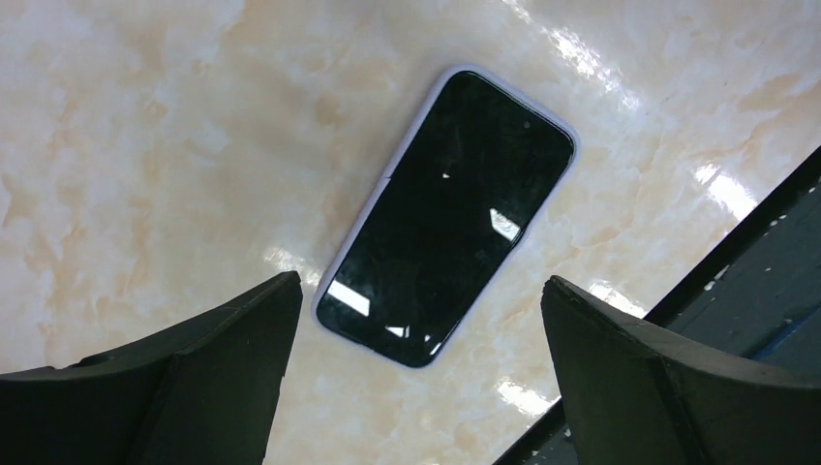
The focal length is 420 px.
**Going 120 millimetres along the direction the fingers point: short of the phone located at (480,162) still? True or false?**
False

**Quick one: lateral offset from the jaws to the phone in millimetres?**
Right by 29 millimetres

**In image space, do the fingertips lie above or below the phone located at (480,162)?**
Below

